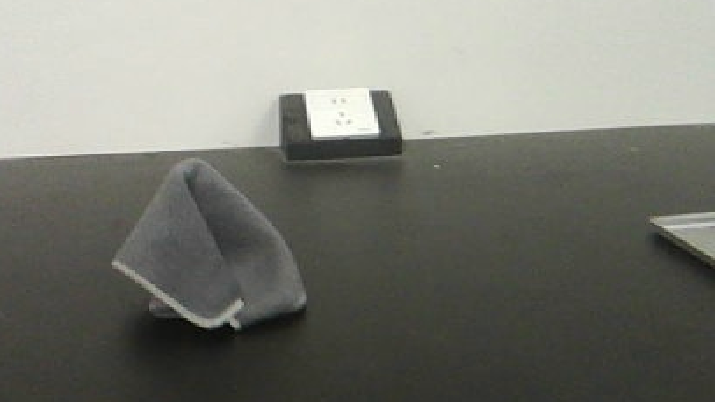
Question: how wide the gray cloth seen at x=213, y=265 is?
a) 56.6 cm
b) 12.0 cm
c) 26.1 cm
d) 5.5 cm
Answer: b)

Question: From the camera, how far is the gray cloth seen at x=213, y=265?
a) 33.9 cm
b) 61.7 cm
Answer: b)

